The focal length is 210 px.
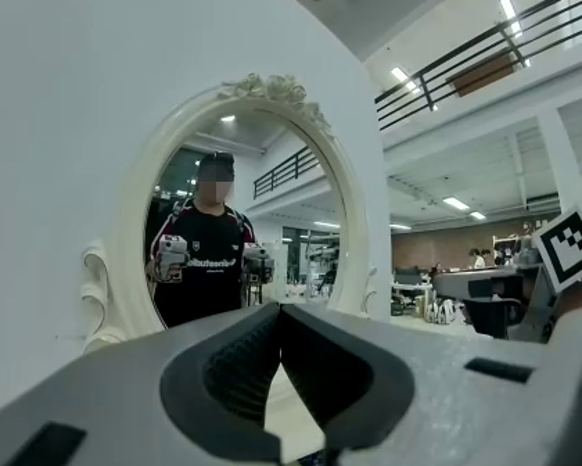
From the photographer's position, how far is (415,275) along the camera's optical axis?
5057mm

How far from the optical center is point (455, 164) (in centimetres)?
258.7

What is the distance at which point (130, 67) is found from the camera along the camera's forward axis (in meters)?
0.25

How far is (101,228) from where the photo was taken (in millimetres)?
243

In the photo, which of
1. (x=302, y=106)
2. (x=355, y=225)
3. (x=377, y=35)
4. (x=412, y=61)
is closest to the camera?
(x=302, y=106)

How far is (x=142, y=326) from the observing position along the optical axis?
0.858 feet

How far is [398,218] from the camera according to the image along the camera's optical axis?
196.89 inches

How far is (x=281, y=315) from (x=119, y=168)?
0.34m

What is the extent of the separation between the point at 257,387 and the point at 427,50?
18.197 feet

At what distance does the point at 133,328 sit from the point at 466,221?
6378 millimetres

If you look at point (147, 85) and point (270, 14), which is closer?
point (147, 85)

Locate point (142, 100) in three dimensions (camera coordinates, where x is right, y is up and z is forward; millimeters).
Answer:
(-264, 229, 272)

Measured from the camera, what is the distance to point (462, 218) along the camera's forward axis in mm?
4664

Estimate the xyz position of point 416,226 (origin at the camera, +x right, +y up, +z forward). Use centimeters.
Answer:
(327.6, 9.8, 509.5)

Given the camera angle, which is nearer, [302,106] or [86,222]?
[86,222]

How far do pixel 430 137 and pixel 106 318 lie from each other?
9.868ft

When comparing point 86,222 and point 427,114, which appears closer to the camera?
point 86,222

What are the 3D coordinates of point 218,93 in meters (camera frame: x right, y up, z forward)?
(-0.140, 0.270, 0.337)

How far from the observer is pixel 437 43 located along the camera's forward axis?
2718 millimetres

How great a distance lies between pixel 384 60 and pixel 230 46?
511.3cm

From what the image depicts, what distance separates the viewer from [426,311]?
4.26m

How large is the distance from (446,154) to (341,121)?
2.55m

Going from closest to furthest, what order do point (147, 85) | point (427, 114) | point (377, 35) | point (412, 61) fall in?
point (147, 85) → point (427, 114) → point (377, 35) → point (412, 61)
